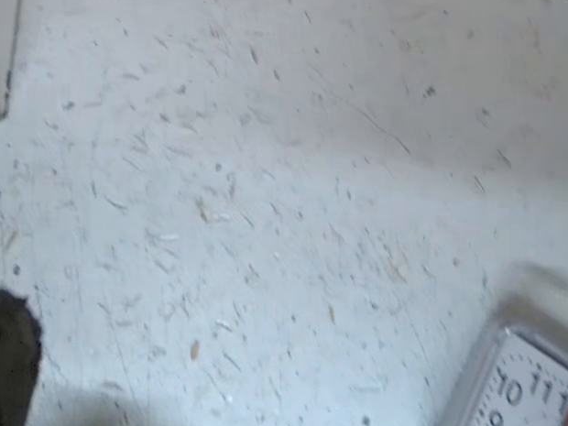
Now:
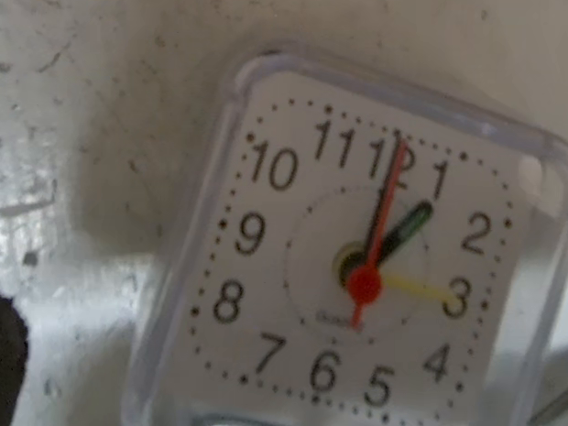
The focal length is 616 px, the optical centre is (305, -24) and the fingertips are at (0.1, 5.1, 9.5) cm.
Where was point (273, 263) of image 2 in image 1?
out of view
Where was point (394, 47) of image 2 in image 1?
out of view
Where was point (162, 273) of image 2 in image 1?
out of view
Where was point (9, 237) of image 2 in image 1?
[357, 404]
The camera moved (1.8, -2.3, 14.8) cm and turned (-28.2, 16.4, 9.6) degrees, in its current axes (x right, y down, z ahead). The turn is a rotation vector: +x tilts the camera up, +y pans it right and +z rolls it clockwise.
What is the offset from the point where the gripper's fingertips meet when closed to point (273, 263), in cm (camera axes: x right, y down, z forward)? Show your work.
In image 1: out of view, so can't triangulate
Depth by eye ≈ 11.1 cm
Right of the camera ≈ -0.6 cm
Down from the camera ≈ 4.8 cm
From the fingertips = (right, down, depth) − fingertips = (-0.6, 4.8, 11.1) − (0.1, 5.1, 9.5) = (-0.7, -0.3, 1.6) cm
Is that point where the fingertips would close? no
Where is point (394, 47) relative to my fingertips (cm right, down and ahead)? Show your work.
In image 1: out of view, so can't triangulate
Depth by eye ≈ 12.2 cm
Right of the camera = (x − centre x) × depth ÷ focal length = (394 − 305) × 12.2 ÷ 616 = 1.8 cm
Down from the camera = (y − centre y) × depth ÷ focal length = (47 − (-24)) × 12.2 ÷ 616 = 1.4 cm
From the fingertips = (right, down, depth) − fingertips = (1.8, 1.4, 12.2) − (0.1, 5.1, 9.5) = (1.7, -3.7, 2.7) cm
Is that point where the fingertips would close? no
